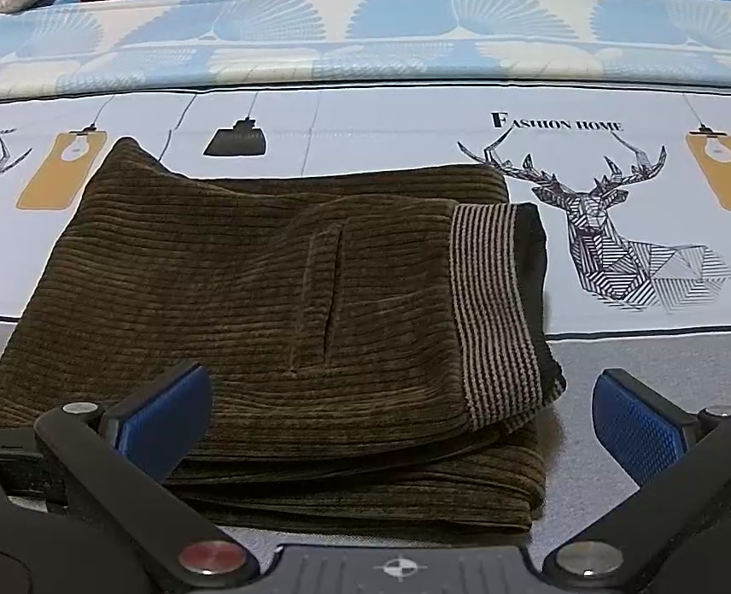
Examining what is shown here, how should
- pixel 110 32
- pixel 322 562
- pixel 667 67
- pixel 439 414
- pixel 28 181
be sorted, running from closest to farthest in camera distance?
pixel 322 562 < pixel 439 414 < pixel 28 181 < pixel 667 67 < pixel 110 32

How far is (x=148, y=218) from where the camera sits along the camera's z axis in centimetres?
43.1

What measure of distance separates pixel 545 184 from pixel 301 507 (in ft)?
1.108

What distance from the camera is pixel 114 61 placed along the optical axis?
699 millimetres

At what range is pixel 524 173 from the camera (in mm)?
523

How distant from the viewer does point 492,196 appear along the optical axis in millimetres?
470

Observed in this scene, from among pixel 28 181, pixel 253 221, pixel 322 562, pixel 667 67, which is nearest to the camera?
pixel 322 562

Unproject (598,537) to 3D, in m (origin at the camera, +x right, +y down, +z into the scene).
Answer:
(0.025, 0.027, 0.063)

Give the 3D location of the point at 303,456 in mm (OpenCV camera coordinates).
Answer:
(-28, 73, 284)

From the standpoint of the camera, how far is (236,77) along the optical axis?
653 millimetres

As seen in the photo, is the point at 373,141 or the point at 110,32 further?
the point at 110,32

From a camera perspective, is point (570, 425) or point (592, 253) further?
point (592, 253)

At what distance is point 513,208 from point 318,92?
34.7 centimetres

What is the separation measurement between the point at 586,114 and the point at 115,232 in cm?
44.5

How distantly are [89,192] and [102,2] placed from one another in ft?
1.877

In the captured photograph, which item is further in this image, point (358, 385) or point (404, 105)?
point (404, 105)

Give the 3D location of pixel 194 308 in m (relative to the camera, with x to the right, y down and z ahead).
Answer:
(-0.105, 0.009, 0.386)

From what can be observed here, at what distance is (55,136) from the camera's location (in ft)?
1.997

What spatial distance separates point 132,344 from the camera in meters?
0.367

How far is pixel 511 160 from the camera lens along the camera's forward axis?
1.765ft

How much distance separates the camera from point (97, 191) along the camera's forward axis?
0.444 m

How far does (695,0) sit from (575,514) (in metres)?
0.815

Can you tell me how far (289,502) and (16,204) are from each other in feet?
1.343
